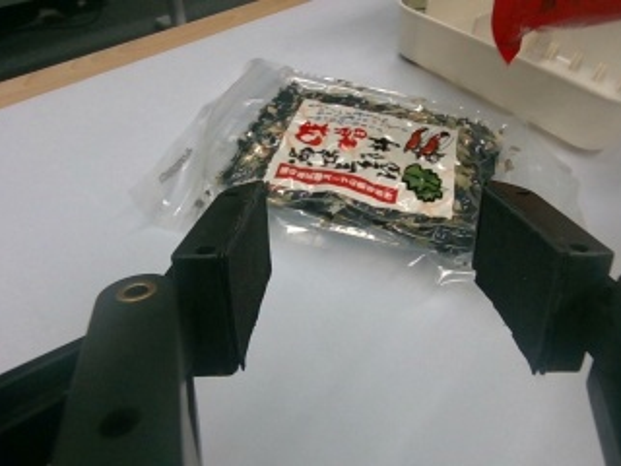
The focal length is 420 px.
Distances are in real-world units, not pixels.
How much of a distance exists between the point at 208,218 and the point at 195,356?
29mm

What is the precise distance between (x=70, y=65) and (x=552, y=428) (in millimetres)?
466

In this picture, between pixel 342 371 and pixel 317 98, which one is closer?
pixel 342 371

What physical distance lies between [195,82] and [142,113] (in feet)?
0.184

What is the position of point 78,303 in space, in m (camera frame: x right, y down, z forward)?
(-0.117, 0.036, 0.224)

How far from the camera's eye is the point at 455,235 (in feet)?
0.769

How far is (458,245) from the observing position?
231mm

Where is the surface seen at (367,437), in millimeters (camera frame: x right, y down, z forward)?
(25, 90, 182)

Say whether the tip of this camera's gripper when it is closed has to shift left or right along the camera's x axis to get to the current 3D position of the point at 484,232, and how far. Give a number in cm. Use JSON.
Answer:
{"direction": "right", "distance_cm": 3.0}

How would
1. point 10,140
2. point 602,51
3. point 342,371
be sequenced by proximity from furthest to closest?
1. point 602,51
2. point 10,140
3. point 342,371

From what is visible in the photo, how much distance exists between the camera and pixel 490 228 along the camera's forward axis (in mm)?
99

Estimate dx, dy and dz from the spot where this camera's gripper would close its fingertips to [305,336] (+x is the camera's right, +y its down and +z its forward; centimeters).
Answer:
(-1.6, 5.7, 10.6)

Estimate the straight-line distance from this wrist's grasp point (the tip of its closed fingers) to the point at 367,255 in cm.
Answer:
14.2

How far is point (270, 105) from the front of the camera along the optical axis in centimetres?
31.8

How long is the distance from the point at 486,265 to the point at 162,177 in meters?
0.223

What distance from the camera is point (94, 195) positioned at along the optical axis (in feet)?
0.902

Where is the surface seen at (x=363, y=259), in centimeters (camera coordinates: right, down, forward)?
(3.1, 1.5, 24.4)

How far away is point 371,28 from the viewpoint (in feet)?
1.458

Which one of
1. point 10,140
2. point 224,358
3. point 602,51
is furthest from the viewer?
point 602,51

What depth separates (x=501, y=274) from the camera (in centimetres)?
9.5

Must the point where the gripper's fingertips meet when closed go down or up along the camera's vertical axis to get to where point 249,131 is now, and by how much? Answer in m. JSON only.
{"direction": "up", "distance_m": 0.066}

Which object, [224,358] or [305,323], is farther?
[305,323]

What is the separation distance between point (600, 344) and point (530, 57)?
41.9 cm

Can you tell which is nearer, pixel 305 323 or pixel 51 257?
pixel 305 323

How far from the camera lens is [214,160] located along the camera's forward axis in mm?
278

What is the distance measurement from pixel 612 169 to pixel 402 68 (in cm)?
19.9

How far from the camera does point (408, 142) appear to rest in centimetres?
29.1
